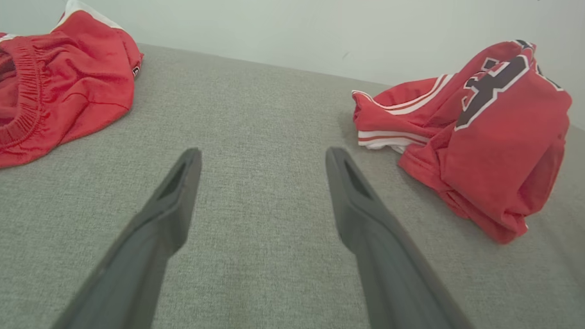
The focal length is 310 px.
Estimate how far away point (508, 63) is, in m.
0.26
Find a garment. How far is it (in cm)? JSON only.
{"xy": [474, 122], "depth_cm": 25.2}
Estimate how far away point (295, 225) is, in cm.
23.3
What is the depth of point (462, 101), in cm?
28.1
